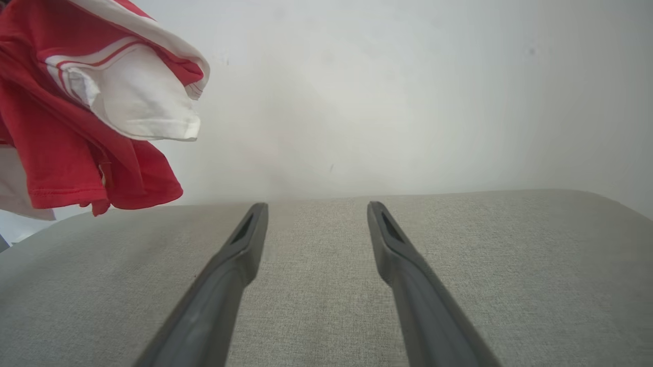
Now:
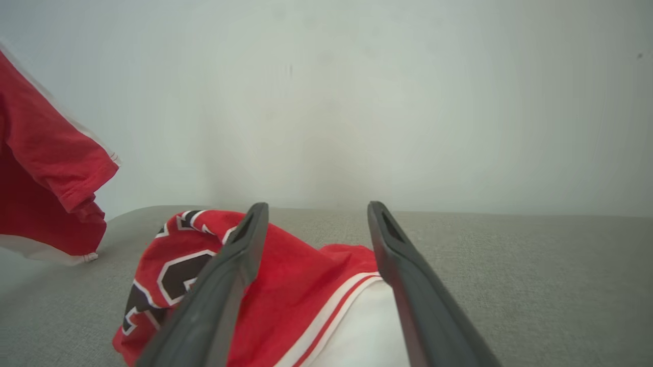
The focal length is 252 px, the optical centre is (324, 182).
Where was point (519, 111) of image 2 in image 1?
[436, 102]
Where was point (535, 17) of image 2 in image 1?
[444, 18]
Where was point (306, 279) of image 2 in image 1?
hidden
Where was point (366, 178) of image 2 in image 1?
[309, 169]
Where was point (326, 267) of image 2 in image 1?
hidden
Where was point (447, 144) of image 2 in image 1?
[378, 134]
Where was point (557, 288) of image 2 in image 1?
[452, 249]
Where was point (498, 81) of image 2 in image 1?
[417, 76]
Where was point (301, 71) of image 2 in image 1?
[238, 66]
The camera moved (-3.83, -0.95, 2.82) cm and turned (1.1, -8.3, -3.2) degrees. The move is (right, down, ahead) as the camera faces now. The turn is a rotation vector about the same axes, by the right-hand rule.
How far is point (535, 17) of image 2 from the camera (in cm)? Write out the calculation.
Same point in image 1: (444, 18)
Lens distortion: too large to triangulate
Depth ≈ 34.3 cm
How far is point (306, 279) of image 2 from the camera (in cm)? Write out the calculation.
Same point in image 1: hidden, so can't triangulate
Depth ≈ 17.6 cm
